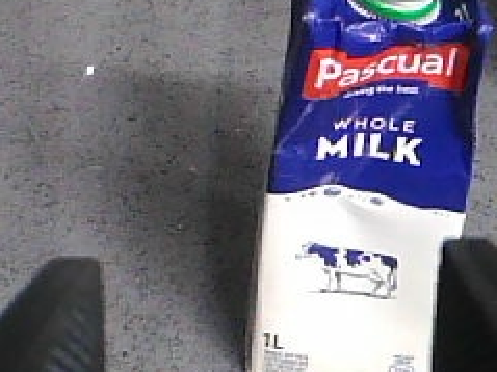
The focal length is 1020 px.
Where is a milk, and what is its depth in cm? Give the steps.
Pixel: (373, 165)
Edge pixels: (276, 127), (472, 153)
Span in pixels = sqrt((472 - 276)**2 + (153 - 127)**2) = 198 px
Actual span ~ 6.8 cm
Distance = focal length * actual span / span in pixels = 1020 * 6.8 / 198 = 35.0 cm
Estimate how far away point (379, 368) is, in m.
0.410
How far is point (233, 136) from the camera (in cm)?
55.3
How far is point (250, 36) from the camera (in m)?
0.636
